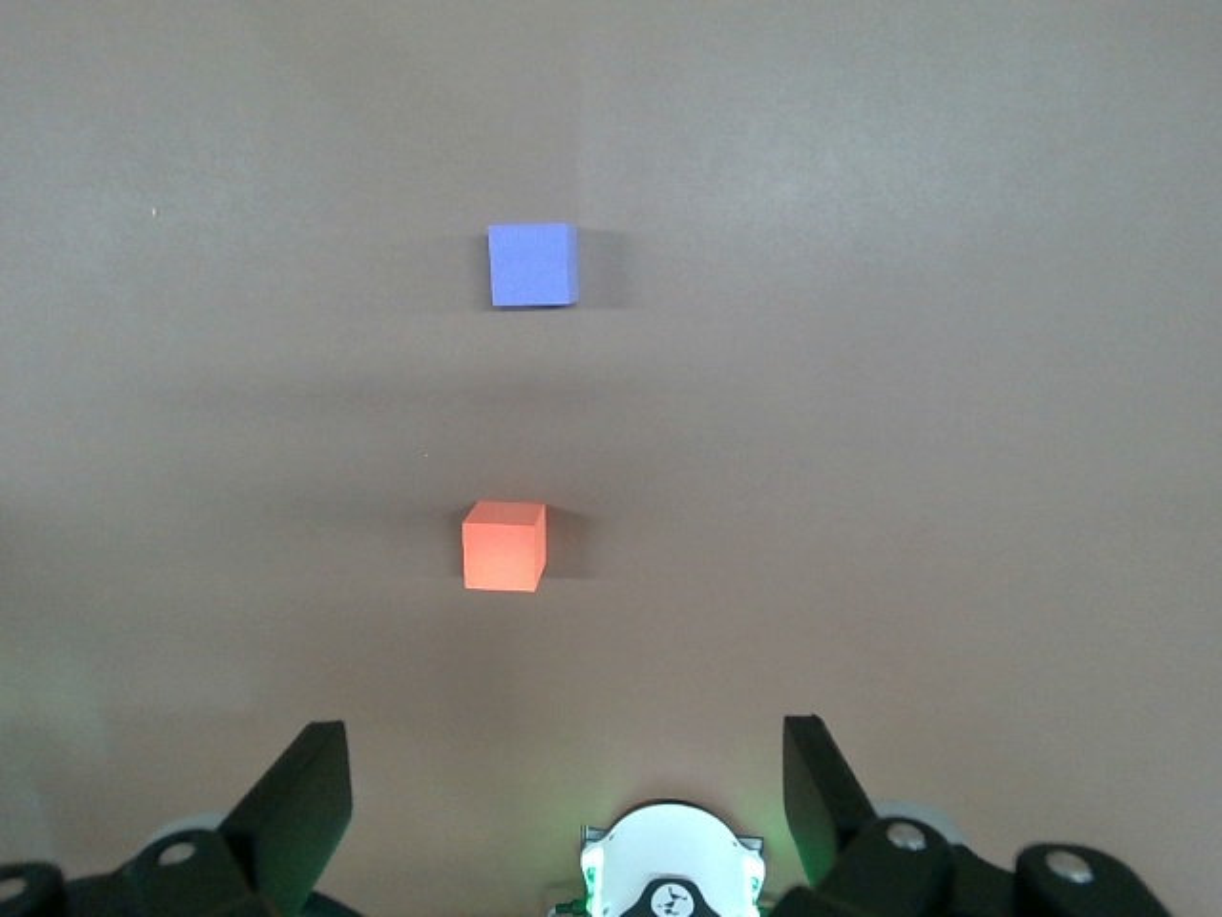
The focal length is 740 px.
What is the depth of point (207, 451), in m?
0.687
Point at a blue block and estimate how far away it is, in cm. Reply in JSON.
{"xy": [531, 256], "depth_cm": 55.7}
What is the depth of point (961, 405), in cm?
61.8
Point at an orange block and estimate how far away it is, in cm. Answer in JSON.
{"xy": [503, 533], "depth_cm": 62.4}
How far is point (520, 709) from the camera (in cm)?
73.4
